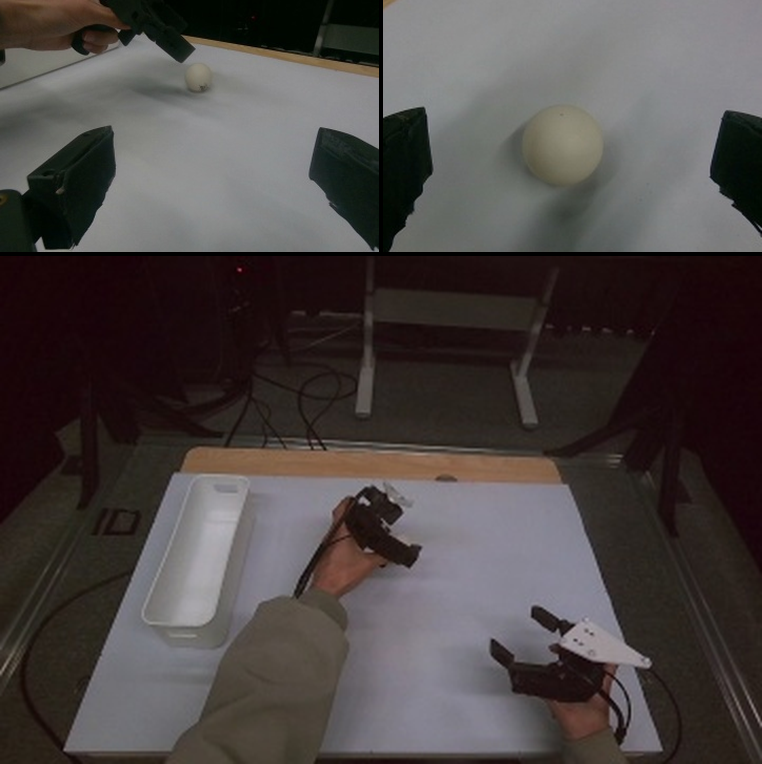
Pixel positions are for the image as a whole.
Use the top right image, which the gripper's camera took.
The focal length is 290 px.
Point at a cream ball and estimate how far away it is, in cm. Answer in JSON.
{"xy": [564, 145], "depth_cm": 12.8}
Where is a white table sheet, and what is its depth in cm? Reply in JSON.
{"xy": [662, 29], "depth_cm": 19.5}
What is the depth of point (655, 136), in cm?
16.5
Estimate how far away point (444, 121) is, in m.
0.17
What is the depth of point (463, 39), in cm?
20.0
